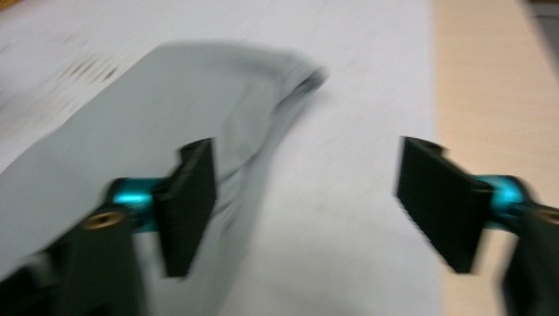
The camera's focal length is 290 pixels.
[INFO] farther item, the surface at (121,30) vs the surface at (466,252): the surface at (121,30)
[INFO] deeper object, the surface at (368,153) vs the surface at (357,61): the surface at (357,61)
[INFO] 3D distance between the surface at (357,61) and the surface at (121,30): 11.7 inches
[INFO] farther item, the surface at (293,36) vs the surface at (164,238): the surface at (293,36)
